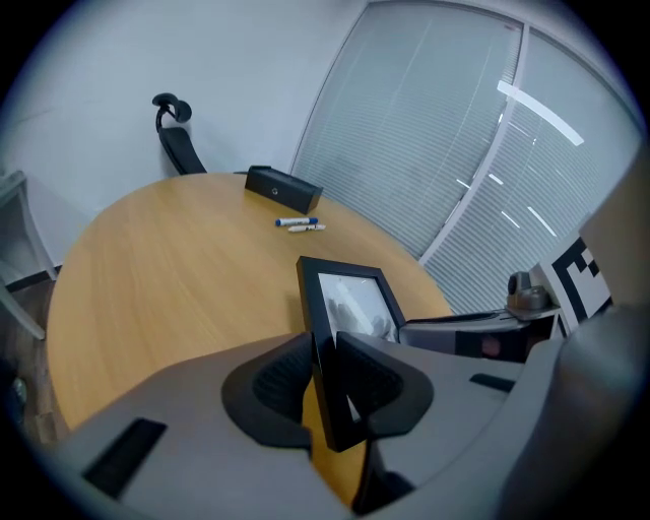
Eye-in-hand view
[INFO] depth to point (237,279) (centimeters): 20.8
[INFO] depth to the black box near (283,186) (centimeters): 46.8
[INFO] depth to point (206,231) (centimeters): 25.8
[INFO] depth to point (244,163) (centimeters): 104.6
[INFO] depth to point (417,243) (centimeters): 75.2
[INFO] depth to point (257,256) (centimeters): 26.3
